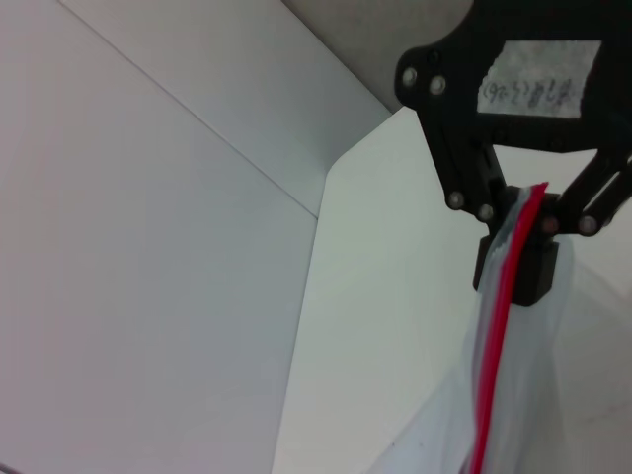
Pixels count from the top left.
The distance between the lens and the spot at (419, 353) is 14 in.
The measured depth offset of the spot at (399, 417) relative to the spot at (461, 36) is 9 in.
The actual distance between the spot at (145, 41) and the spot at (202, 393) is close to 12 in.
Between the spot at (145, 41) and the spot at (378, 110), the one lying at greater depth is the spot at (378, 110).
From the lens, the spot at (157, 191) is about 19 in away.
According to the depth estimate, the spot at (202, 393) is 17 in from the camera.
